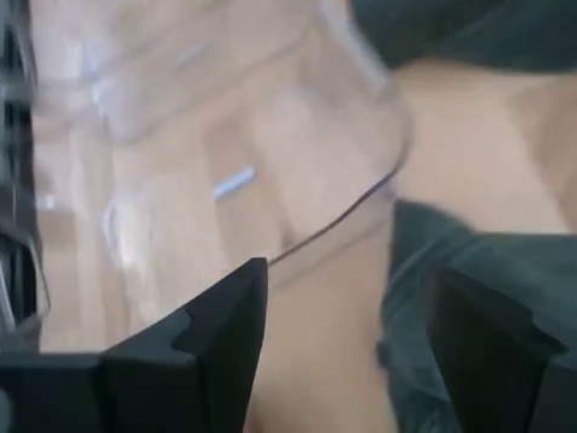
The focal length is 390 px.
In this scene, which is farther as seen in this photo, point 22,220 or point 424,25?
point 22,220

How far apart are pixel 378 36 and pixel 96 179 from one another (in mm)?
287

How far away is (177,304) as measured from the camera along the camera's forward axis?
1.032 feet

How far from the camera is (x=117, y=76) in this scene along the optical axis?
412mm

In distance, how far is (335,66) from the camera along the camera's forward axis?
33.2 cm

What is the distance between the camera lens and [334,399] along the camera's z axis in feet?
0.850

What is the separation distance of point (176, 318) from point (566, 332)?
0.067m

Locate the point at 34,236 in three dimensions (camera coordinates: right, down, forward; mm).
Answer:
(-247, 19, 387)

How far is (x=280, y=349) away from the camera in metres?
0.279

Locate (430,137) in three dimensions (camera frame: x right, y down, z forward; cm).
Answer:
(10.8, -6.0, 29.0)

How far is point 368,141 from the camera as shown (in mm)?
304

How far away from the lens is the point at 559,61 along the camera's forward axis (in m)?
0.270

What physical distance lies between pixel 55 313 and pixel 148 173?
0.486 ft

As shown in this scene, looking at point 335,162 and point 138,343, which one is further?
point 335,162

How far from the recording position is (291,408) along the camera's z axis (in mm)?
266

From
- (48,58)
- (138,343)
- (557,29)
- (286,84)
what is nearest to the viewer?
(138,343)

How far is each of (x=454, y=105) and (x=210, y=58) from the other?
23.0cm

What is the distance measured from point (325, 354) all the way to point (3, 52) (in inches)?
20.20

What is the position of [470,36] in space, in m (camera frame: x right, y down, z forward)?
(0.136, -0.134, 0.281)

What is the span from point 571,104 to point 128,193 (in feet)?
1.210

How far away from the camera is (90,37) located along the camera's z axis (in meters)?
0.443

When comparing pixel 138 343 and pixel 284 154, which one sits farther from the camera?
pixel 284 154

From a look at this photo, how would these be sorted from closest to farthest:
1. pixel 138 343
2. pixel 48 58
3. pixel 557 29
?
pixel 138 343
pixel 557 29
pixel 48 58
